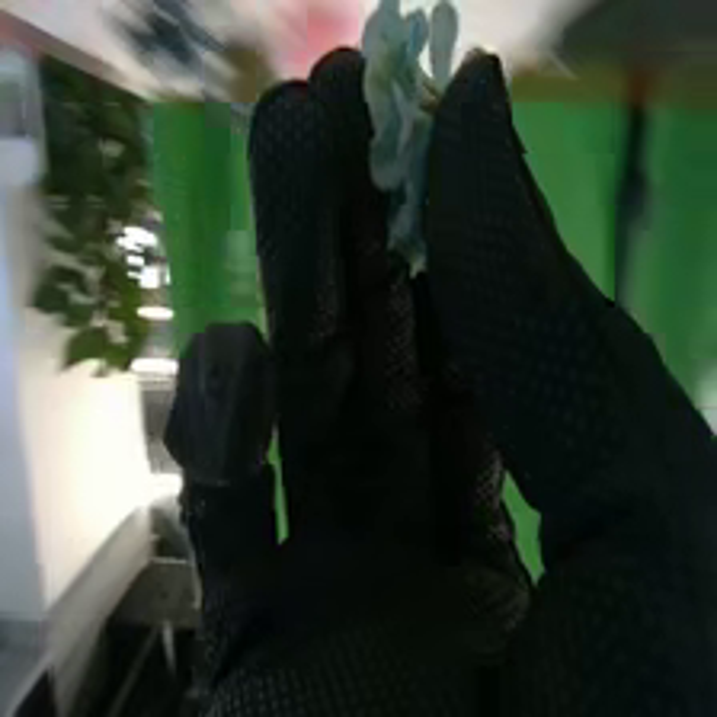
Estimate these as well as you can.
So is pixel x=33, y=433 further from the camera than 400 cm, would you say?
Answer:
Nope
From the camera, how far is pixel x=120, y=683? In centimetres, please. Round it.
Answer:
Roughly 293 cm
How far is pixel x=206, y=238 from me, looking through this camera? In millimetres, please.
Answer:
Roughly 1274 mm
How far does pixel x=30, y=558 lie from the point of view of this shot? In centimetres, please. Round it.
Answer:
Roughly 235 cm
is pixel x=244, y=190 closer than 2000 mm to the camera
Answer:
Yep
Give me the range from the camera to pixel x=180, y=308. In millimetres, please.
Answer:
Roughly 1278 mm
